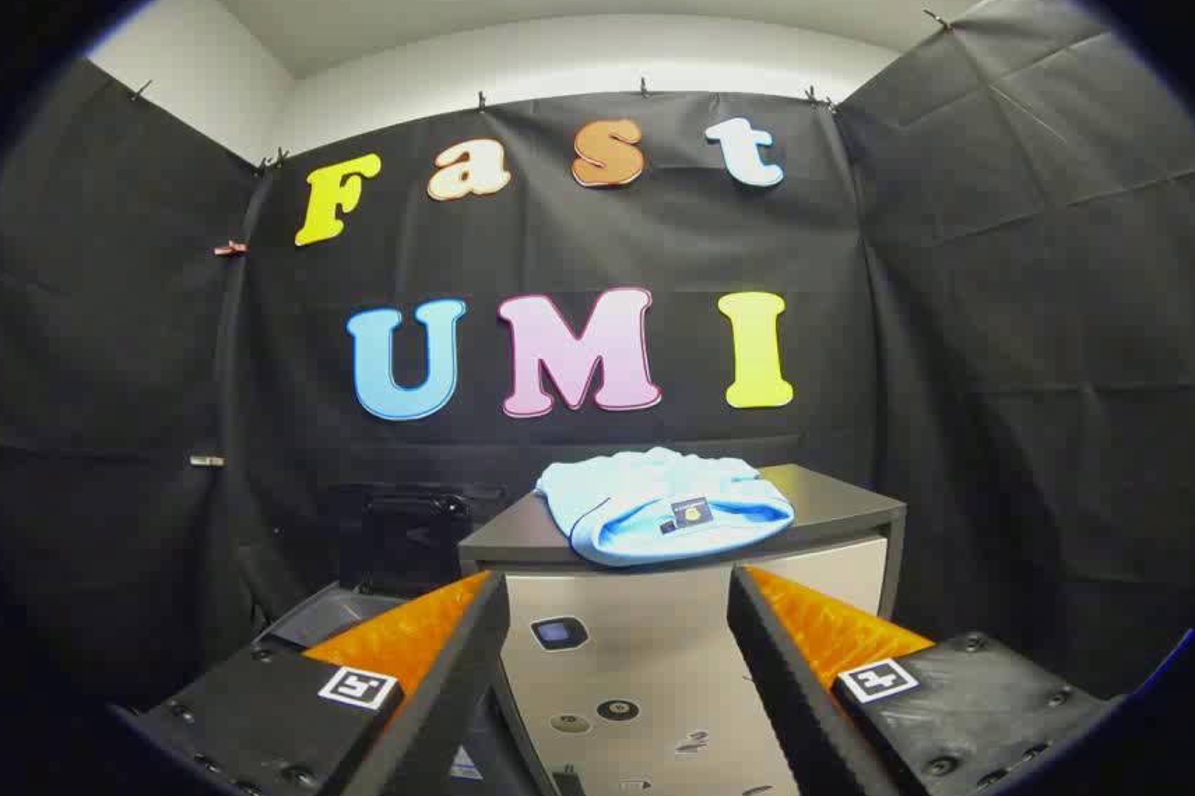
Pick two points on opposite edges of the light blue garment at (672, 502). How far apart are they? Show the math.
Real size ≈ 21.7 cm
Edge pixels: (555, 519), (777, 488)
Apparent size = √((777 − 555)² + (519 − 488)²) = 224 px
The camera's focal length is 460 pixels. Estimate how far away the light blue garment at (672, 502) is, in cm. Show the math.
Distance = focal length × real size ÷ apparent size = 460 × 21.7 ÷ 224 = 44.6 cm
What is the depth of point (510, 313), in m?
1.043
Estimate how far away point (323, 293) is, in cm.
106.0
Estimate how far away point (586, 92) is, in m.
1.152
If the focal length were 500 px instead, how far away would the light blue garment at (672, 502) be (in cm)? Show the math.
Distance = focal length × real size ÷ apparent size = 500 × 21.7 ÷ 224 = 48.4 cm
